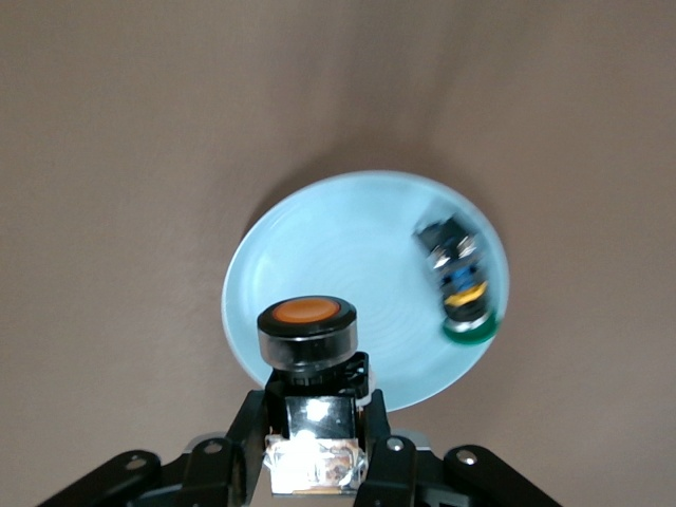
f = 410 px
Query: Distance to point (189, 412) exceeds distance to point (106, 282) by how much? Answer in a sentence.
Result: Point (189, 412) sits 5.5 cm further back.
Query: I'd like the distance from the camera to point (364, 296). Tell me briefly.
Result: Close to 28.1 cm.
Query: What's the front-to-back distance from point (394, 467) to point (450, 78), relative to the camera? Tell me briefly.
Result: 11.9 cm farther.
Query: Please tell me the depth of point (593, 423) as seen from the camera. Answer in a sentence.
Result: It's 35.7 cm away.
Query: Where along the depth axis is point (455, 330), counting from the camera? Tell me briefly.
Result: Maybe 26.5 cm.
